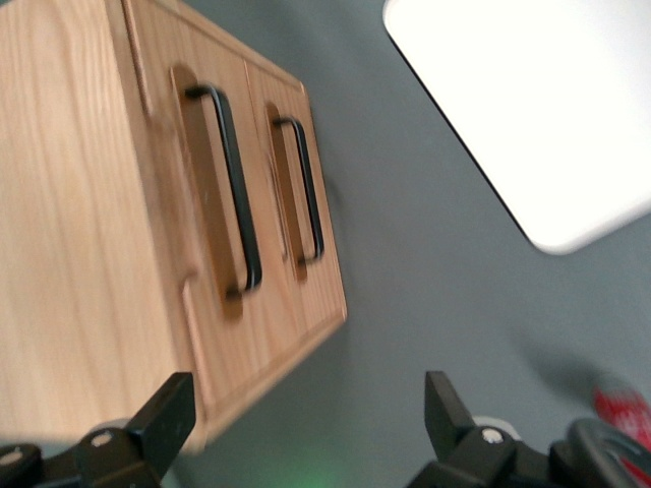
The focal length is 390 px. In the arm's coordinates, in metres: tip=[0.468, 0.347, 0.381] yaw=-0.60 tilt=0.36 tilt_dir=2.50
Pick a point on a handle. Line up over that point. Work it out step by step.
Handle: pixel (222, 107)
Where the gripper would land: (431, 250)
Error right in the image: about -0.120 m
Error up in the image: about 0.141 m
Image right, in the arm's axes = (cos(yaw), sin(yaw)) = (cos(-0.60), sin(-0.60)) = (0.825, -0.565)
Image up, in the arm's axes = (-sin(yaw), cos(yaw)) = (0.565, 0.825)
Move = error right * image right + error up * image up = -0.120 * (0.825, -0.565) + 0.141 * (0.565, 0.825) = (-0.019, 0.184) m
New position = tip + move = (0.468, 0.347) + (-0.019, 0.184) = (0.449, 0.531) m
Distance to move = sqrt((-0.019)^2 + 0.184^2) = 0.185 m
Lined up before the move (within 0.02 m)? 0.185 >= 0.02, so no
